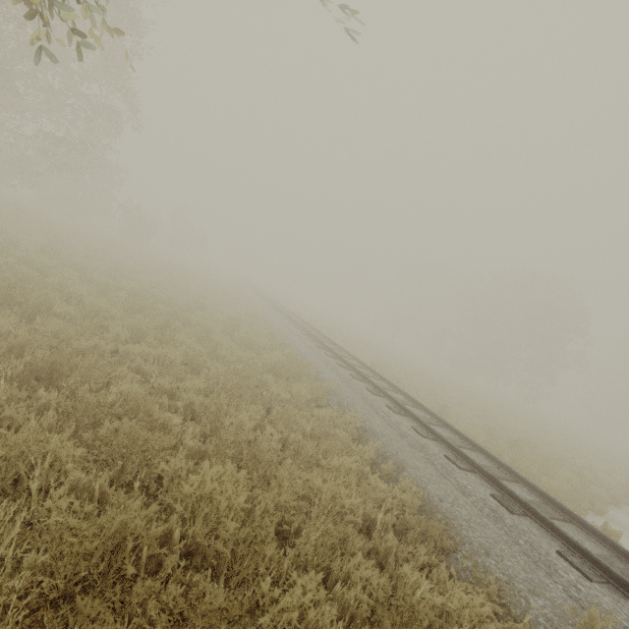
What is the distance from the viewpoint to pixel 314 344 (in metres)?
15.2

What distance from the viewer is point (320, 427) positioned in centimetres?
670

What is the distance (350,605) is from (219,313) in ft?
39.9

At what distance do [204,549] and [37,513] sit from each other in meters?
1.46

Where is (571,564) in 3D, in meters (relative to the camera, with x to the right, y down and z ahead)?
(3.87, 3.77, 4.73)

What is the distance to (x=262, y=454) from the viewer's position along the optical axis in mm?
4445

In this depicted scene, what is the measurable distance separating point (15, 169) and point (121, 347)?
20.3m

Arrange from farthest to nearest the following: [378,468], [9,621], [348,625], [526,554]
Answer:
[378,468] > [526,554] > [348,625] > [9,621]

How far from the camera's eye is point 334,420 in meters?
7.45

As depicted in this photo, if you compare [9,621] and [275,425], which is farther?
[275,425]

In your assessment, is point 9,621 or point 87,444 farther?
point 87,444

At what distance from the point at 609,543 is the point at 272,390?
7087 millimetres

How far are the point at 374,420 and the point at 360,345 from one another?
17.8 meters

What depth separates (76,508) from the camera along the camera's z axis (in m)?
2.57

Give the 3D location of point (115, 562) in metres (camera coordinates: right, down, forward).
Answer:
(-1.62, 2.02, 2.55)

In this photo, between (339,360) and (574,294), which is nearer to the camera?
(339,360)

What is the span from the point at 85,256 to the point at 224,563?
13.7m

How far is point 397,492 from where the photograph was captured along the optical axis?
5.24 metres

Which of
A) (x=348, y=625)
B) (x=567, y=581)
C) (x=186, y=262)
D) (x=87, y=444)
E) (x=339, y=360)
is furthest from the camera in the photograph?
(x=186, y=262)

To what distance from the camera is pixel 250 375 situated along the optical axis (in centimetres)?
790

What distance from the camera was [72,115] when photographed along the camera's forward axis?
18.5 metres
